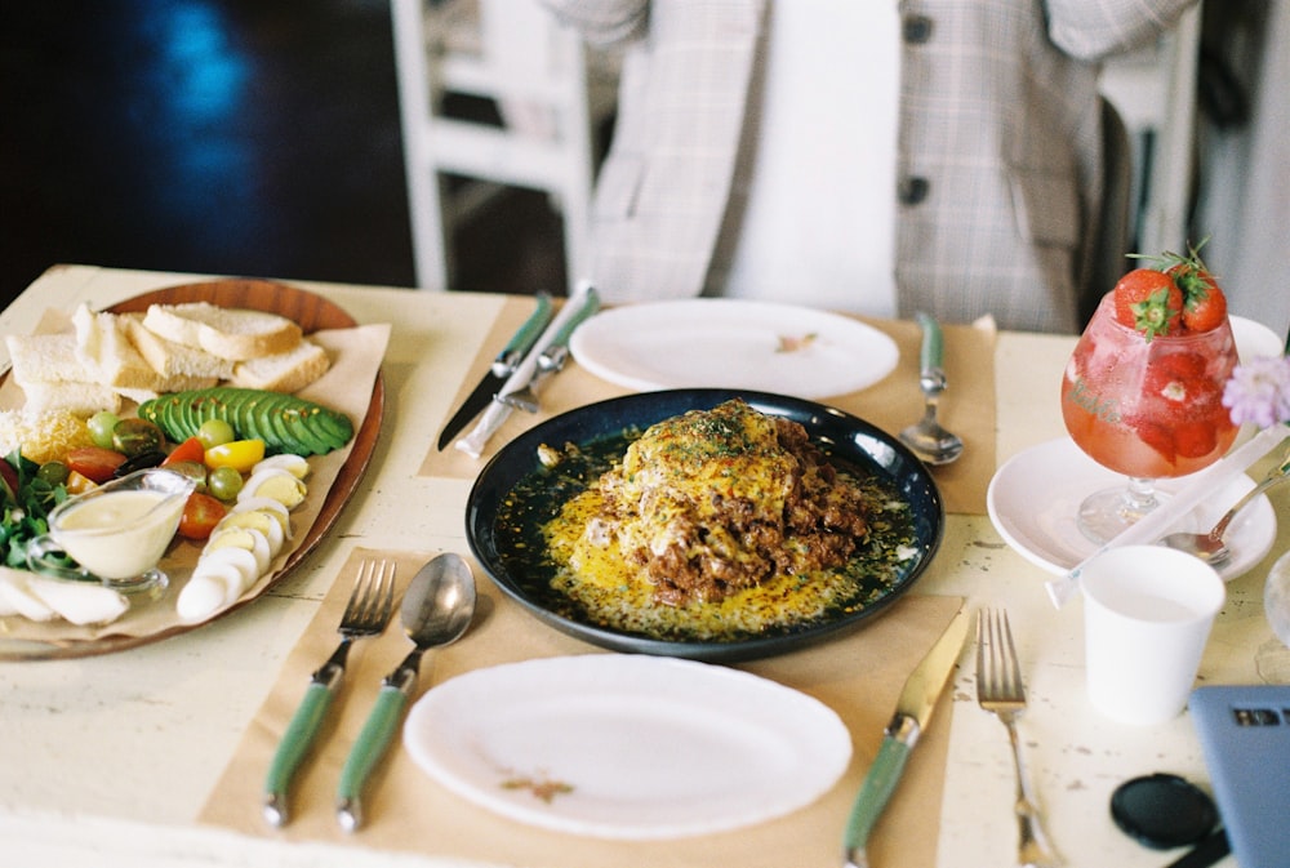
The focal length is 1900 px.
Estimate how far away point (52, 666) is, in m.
1.04
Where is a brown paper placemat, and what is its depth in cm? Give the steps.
Position in the image: (864, 403)
Opposite edges: (454, 399), (992, 406)
Span in the image = sqrt((992 - 454)**2 + (406 - 399)**2) = 538 px
Physical span ~ 36.4 cm
Depth = focal length * physical span / span in the image = 1900 * 36.4 / 538 = 128.6 cm
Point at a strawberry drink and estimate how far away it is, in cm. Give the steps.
Position in the image: (1150, 387)
Opposite edges: (1111, 537), (1193, 250)
Span in the image = sqrt((1193 - 1111)**2 + (537 - 250)**2) = 298 px
Physical span ~ 16.6 cm
Depth = focal length * physical span / span in the image = 1900 * 16.6 / 298 = 105.8 cm
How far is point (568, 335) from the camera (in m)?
1.35
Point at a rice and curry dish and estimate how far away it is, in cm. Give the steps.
Position in the image: (711, 530)
Opposite edges: (498, 522), (912, 534)
Span in the image = sqrt((912 - 498)**2 + (534 - 522)**2) = 414 px
Physical span ~ 23.6 cm
Depth = focal length * physical span / span in the image = 1900 * 23.6 / 414 = 108.3 cm
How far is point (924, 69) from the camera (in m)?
1.56
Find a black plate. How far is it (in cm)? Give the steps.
Position in the image: (671, 404)
Opposite edges: (466, 516), (938, 501)
Span in the image = sqrt((938 - 466)**2 + (516 - 501)**2) = 472 px
Physical span ~ 28.8 cm
Depth = focal length * physical span / span in the image = 1900 * 28.8 / 472 = 115.9 cm
